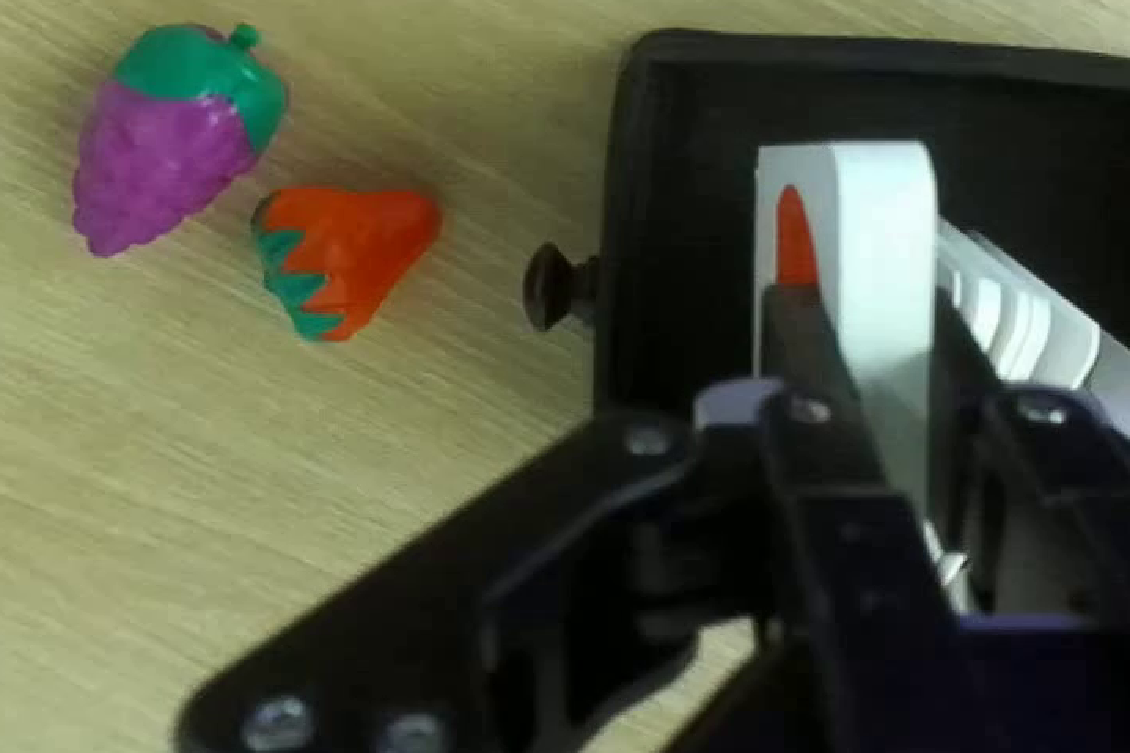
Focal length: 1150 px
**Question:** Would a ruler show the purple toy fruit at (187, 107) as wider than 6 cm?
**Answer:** Nope.

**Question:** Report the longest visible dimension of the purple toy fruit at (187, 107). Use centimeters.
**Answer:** ~6.5 cm.

